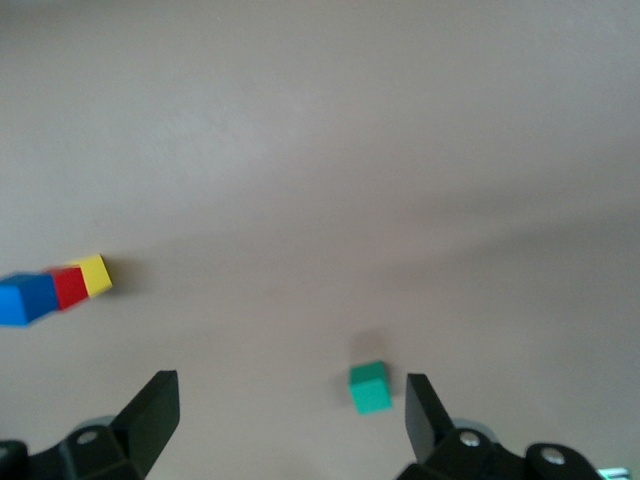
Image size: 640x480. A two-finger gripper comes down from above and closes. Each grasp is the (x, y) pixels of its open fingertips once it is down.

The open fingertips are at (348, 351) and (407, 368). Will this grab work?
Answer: No

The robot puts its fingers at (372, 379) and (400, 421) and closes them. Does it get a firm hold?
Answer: No

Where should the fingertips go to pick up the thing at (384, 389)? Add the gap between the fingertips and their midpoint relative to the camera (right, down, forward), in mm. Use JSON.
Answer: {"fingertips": [[348, 390], [395, 377]], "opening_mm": 72, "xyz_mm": [71, 206, 559]}

